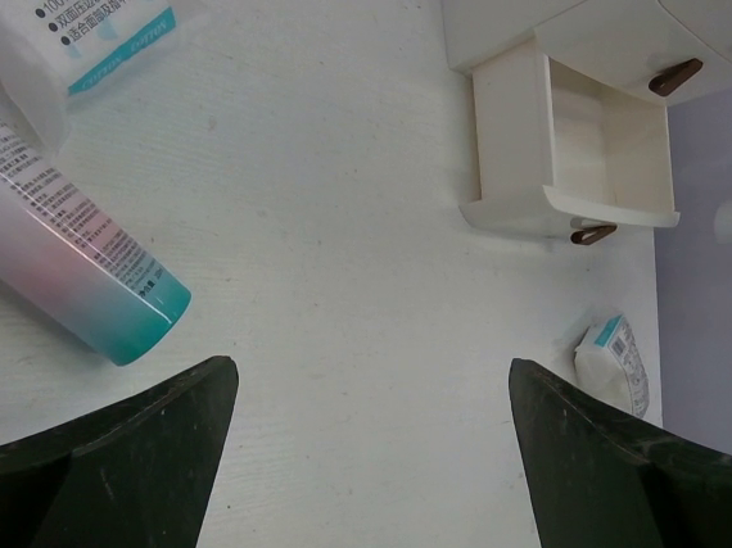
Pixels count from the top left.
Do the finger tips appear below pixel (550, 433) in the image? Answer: no
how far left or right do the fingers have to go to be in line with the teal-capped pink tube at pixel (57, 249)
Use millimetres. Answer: 118 millimetres to the left
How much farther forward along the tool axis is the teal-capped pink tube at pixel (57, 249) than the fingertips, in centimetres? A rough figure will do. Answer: 5 centimetres
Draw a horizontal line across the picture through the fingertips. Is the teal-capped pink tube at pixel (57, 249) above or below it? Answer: above
